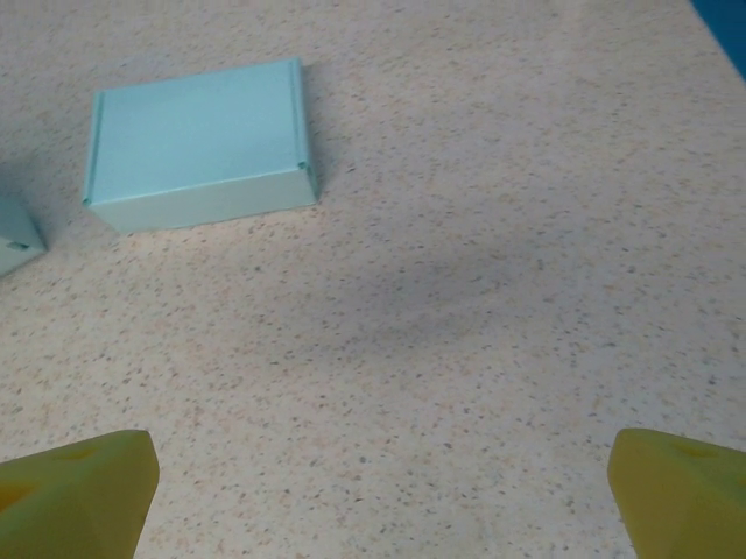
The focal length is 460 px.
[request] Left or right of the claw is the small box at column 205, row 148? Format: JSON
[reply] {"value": "left"}
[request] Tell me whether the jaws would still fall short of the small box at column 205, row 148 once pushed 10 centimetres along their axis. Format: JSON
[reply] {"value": true}
